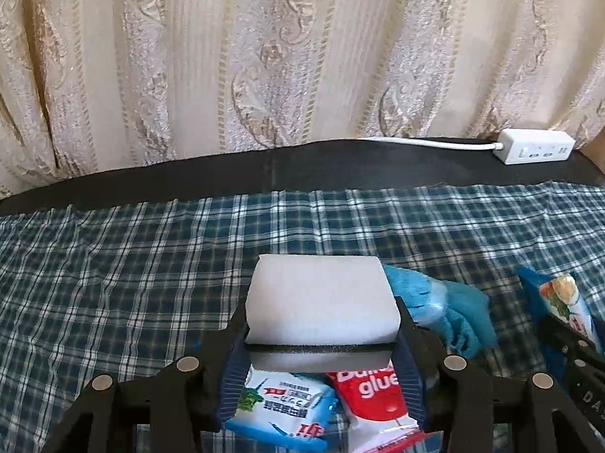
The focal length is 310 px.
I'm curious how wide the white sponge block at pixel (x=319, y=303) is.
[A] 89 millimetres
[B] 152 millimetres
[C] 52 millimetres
[C] 52 millimetres
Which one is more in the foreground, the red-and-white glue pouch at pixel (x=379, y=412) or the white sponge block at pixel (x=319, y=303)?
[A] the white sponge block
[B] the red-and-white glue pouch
[A] the white sponge block
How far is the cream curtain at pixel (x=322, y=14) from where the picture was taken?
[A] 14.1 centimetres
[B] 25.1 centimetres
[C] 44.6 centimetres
[B] 25.1 centimetres
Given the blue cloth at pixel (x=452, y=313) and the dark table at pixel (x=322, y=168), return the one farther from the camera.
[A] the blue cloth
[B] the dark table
[B] the dark table
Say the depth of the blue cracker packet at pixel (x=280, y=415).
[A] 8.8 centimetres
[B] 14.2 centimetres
[B] 14.2 centimetres
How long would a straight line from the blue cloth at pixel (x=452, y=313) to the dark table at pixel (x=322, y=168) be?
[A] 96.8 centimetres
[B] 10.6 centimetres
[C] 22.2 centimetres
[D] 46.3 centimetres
[C] 22.2 centimetres
